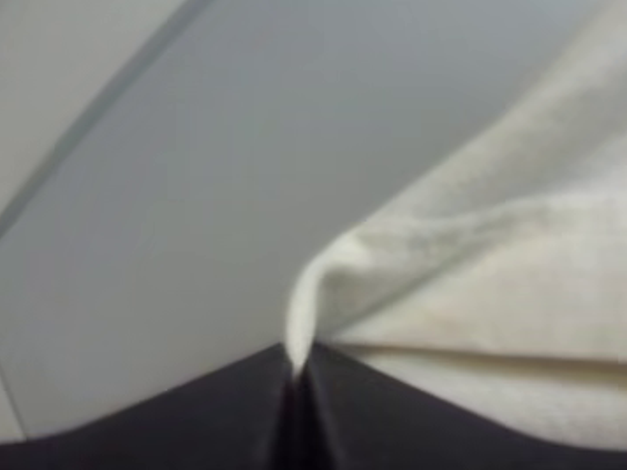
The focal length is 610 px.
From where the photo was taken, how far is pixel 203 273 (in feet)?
2.60

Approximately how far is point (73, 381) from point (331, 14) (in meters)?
0.67

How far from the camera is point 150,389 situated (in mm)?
815

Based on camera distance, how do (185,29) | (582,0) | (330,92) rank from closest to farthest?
(582,0)
(330,92)
(185,29)

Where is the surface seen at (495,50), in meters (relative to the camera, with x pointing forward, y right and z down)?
(0.641, 0.207, -0.206)

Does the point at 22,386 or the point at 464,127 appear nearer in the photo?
the point at 464,127

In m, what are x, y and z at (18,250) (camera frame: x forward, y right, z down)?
(0.983, -0.519, 0.033)

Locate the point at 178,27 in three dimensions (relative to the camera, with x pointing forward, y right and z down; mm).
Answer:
(862, -202, -312)

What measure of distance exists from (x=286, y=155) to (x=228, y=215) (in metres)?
0.11

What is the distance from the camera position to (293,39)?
2.513 feet

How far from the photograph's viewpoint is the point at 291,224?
2.421 feet

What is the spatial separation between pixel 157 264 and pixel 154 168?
0.460ft

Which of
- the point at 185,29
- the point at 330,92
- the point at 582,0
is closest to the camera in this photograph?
the point at 582,0

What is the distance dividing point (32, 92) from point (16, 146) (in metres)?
0.10

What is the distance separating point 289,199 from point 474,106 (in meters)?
0.25

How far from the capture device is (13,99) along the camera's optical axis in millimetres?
1041

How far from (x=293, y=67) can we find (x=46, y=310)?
565 mm

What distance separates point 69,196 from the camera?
3.055ft

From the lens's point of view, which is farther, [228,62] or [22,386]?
[22,386]

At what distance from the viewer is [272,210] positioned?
753mm

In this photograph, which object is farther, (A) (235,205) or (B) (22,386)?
(B) (22,386)

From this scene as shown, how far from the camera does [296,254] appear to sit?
0.73 meters

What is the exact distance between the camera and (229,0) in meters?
0.82
